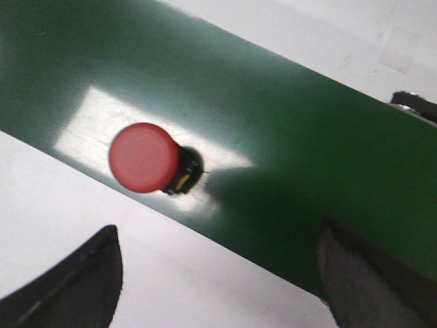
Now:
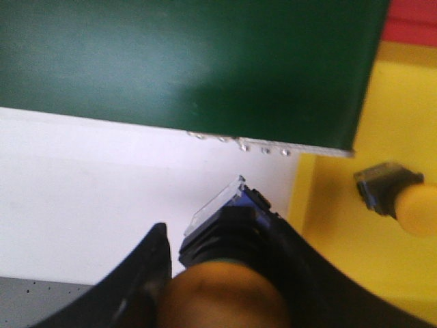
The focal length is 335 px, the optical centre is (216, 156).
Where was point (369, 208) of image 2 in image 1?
out of view
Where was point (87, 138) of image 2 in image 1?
[206, 252]
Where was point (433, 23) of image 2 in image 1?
out of view
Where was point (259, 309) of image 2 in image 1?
moved
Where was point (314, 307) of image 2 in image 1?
on the gripper
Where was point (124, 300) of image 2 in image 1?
on the gripper
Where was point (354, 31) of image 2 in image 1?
out of view
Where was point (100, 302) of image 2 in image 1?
on the gripper
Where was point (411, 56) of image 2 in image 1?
out of view
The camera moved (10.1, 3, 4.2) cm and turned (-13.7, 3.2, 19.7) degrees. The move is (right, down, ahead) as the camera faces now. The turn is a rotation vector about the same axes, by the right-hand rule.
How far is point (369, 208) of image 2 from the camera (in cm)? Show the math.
Same point in image 1: out of view, so can't triangulate
Depth ≈ 28.3 cm
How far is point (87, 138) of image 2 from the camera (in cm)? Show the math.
Same point in image 1: (206, 252)
Lens distortion: small
With the camera's turn undone = (206, 252) rotated by (13.7, -3.2, -19.7) degrees = (207, 172)
Disparity in x = 207 - 87 = 120 px
Pixels from centre = 207 - 216 = -9 px
Depth = (focal length × move right - pixels from centre × move ahead) / disparity = (335 × 10.1 - (-9) × 4.2) / 120 = (3383.5 - (-37.8)) / 120 = 3421.3 / 120 = 28.5 cm
